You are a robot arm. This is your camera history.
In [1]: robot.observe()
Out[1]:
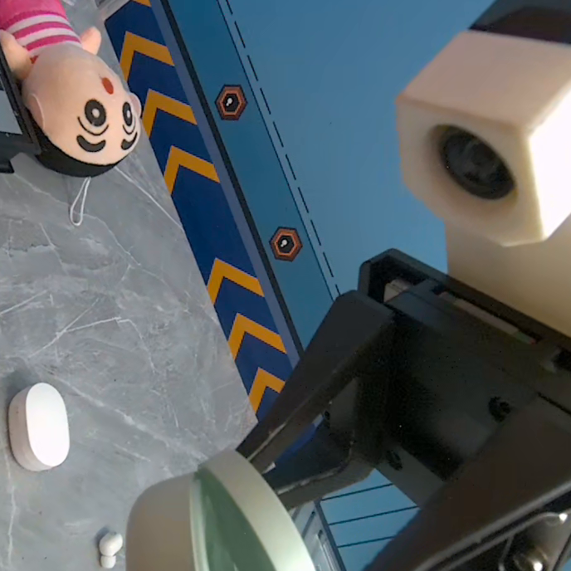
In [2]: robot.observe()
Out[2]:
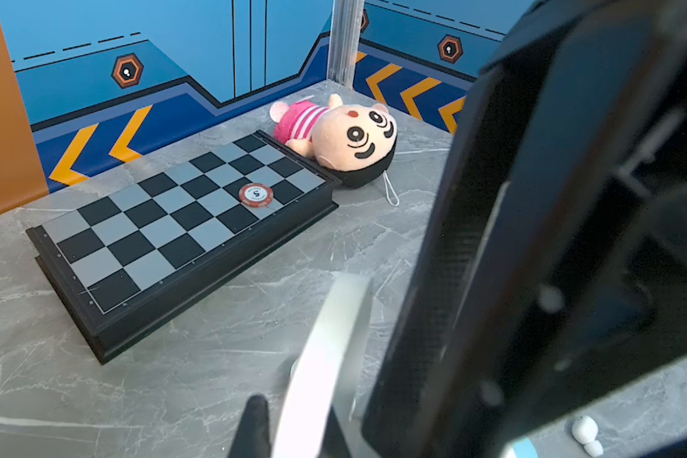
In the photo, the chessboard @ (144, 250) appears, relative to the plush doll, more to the left.
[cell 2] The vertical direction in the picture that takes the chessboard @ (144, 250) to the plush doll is up.
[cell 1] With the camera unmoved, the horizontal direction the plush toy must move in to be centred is right.
